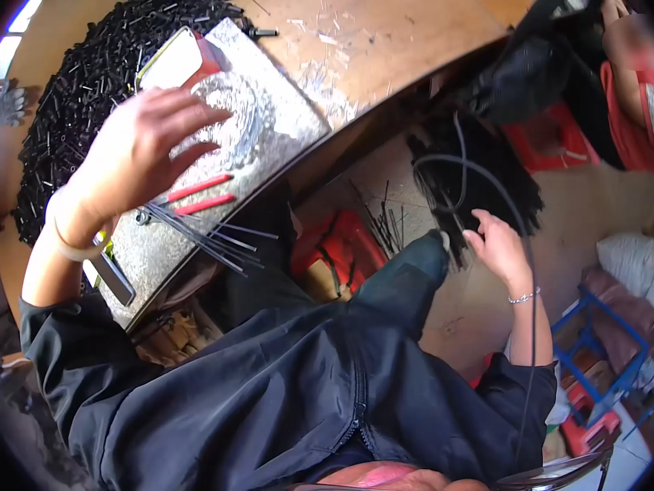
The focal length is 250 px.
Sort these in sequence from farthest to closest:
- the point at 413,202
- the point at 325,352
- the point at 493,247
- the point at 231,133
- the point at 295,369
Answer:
the point at 413,202 > the point at 493,247 > the point at 231,133 > the point at 325,352 > the point at 295,369

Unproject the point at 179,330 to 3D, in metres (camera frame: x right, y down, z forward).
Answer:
(-0.867, 0.501, 1.235)

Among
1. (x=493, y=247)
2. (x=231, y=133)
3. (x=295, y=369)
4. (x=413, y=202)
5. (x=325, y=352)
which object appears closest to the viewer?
(x=295, y=369)

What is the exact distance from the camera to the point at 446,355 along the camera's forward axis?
1.24 metres

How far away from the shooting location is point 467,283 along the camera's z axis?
109.9 cm

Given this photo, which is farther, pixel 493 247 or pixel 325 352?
pixel 493 247

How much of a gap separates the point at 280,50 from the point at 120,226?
41.6cm

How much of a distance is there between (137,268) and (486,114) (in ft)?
2.12

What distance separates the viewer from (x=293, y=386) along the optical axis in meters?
0.20

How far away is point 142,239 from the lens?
0.35 metres

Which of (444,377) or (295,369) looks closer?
(295,369)

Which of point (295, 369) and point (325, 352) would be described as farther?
point (325, 352)

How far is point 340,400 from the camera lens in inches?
7.59

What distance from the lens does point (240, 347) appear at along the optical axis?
23.6 cm

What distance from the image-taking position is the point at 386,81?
10.14 inches

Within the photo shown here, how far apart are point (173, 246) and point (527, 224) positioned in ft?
4.56

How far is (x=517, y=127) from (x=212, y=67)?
3.389 feet

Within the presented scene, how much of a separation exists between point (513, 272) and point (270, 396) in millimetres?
345

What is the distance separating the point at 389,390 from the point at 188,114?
28.9 cm

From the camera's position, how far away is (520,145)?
751 millimetres

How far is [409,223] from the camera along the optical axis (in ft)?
3.45

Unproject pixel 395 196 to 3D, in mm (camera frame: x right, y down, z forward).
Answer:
(289, -206, 1025)

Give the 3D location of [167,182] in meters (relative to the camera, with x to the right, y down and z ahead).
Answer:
(-0.114, -0.043, 0.149)
